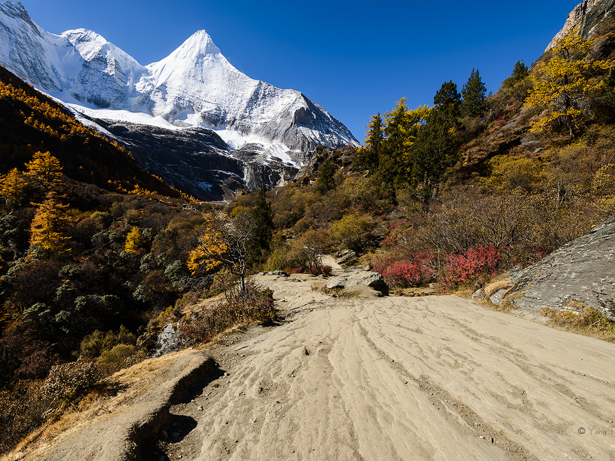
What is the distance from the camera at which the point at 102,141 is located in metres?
65.4

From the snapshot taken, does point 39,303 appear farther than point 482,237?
Yes

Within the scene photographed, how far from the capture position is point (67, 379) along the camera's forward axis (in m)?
3.69

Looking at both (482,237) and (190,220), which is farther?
(190,220)

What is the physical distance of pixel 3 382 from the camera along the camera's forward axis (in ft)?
29.5

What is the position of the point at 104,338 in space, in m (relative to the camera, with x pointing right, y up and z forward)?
(-11.58, -6.20, 14.09)

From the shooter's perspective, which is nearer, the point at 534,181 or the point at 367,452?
the point at 367,452

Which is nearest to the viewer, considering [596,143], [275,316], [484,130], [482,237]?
[275,316]

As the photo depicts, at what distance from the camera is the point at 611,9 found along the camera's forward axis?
21.5 metres

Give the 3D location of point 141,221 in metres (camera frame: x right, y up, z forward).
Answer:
(-18.83, 1.06, 27.99)

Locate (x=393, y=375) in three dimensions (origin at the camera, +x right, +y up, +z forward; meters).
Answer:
(1.32, -2.20, 3.59)

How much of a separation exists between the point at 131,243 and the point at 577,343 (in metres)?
28.8

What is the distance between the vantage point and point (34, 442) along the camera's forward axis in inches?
108

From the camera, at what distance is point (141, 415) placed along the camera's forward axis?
279 cm

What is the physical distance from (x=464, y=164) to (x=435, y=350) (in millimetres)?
21830

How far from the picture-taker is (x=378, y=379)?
11.7 ft

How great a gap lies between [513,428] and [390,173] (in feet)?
80.3

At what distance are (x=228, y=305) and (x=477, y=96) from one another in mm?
37480

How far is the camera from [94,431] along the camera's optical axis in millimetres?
2574

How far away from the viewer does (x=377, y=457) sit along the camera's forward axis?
226 cm

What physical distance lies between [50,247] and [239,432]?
1123 inches

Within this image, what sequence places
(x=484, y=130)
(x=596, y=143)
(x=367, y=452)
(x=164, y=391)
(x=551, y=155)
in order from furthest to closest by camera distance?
(x=484, y=130) → (x=551, y=155) → (x=596, y=143) → (x=164, y=391) → (x=367, y=452)

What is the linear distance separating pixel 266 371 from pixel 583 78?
1066 inches
